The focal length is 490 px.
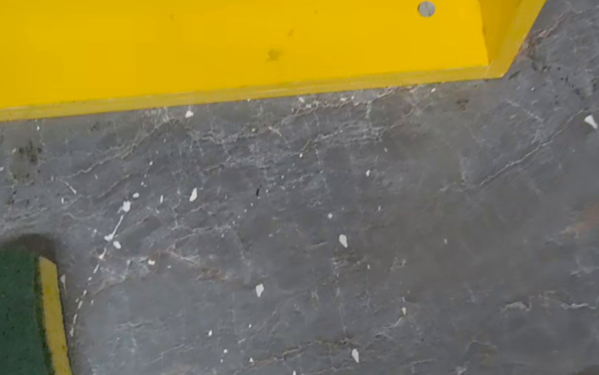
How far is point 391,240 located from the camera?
25.6cm

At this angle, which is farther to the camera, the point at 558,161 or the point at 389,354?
the point at 558,161

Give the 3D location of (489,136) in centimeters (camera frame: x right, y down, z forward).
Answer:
(10.6, -2.5, 27.0)

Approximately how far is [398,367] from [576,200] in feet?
0.422

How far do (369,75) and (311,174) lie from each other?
0.060 meters

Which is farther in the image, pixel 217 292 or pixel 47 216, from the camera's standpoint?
pixel 47 216

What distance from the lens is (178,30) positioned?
11.62 inches

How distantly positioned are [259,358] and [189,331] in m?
0.039

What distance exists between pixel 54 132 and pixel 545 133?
0.899ft

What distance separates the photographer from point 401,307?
24.4cm

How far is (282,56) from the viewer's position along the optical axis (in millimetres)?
285

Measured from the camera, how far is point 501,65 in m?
0.272

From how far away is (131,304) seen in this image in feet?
0.843

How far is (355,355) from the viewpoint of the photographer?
9.37 inches

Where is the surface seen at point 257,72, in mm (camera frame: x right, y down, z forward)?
(-22, -56, 283)

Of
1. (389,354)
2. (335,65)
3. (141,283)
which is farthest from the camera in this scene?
(335,65)

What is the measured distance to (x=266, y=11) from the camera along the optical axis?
0.966ft

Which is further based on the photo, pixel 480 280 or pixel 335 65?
pixel 335 65

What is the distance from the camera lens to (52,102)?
0.288 m

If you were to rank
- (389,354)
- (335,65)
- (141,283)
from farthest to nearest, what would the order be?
(335,65), (141,283), (389,354)

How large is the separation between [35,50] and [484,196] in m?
0.259

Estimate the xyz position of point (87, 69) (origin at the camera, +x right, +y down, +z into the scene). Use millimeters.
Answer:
(-115, -57, 292)

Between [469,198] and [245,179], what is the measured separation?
0.122m
